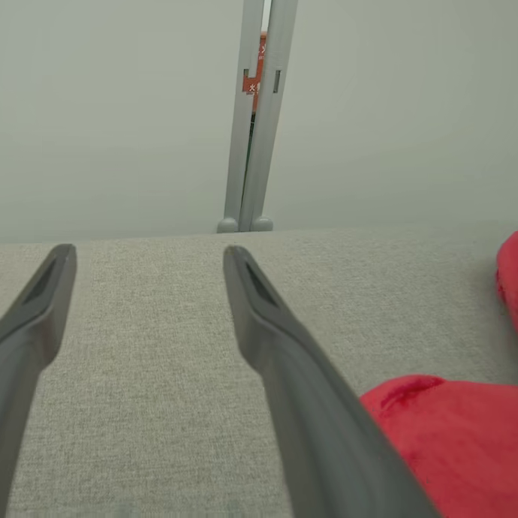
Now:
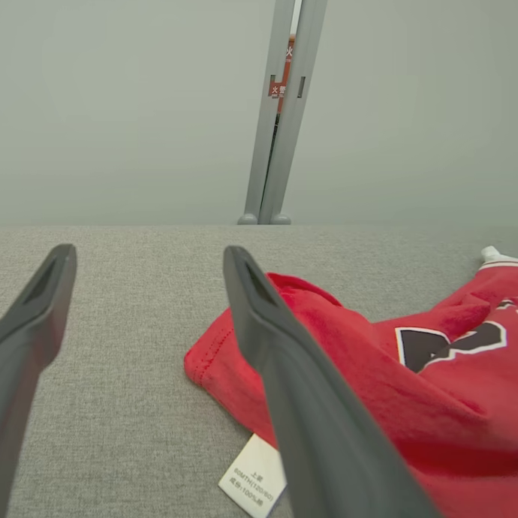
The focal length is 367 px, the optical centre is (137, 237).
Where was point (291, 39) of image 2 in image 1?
[263, 36]
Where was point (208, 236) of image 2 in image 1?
[179, 251]
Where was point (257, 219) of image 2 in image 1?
[237, 224]
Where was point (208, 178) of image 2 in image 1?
[183, 182]
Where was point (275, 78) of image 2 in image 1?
[248, 73]
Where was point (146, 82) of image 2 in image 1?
[109, 82]
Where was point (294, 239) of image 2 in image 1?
[275, 249]
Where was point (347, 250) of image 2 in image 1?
[334, 260]
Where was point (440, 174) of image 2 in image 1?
[424, 167]
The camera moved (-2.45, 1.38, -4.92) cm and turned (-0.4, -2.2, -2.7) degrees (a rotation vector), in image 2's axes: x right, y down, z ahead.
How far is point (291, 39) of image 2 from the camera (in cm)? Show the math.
Same point in image 1: (263, 36)
Lens distortion: small
Without the rotation = (263, 36) rotated by (0.4, 2.2, 2.7) degrees = (289, 36)
Parallax in y = 36 - 39 = -3 px, too small to triangulate
Estimated depth ≈ 59.5 cm
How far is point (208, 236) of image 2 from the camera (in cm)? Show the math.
Same point in image 1: (179, 251)
Lens distortion: small
Without the rotation = (179, 251) rotated by (0.4, 2.2, 2.7) degrees = (193, 251)
Parallax in x = 193 - 208 = -15 px
Pixels from centre = 193 - 137 = 56 px
Depth = (focal length · move right - pixels from centre · move ahead) / parallax = (367 · (-2.45) - 56 · (-4.92)) / (-15) = (-899.15 - (-275.52)) / (-15) = -623.63 / (-15) = 41.6 cm
